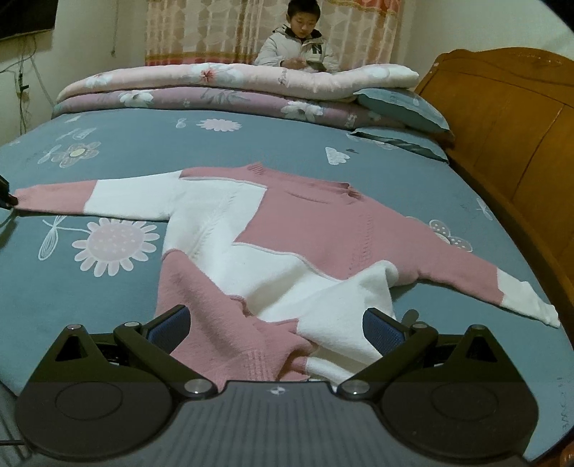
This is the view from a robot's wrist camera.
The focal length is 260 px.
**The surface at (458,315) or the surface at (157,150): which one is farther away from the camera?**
In this photo, of the surface at (458,315) and the surface at (157,150), the more distant one is the surface at (157,150).

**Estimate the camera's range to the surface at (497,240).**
Looking through the camera, the surface at (497,240) is about 51.1 cm away.

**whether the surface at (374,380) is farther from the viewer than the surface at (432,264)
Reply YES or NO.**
NO

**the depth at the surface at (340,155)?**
The depth of the surface at (340,155) is 71.8 cm.

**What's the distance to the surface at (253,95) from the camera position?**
Seen from the camera, the surface at (253,95) lies at a depth of 96.1 cm.

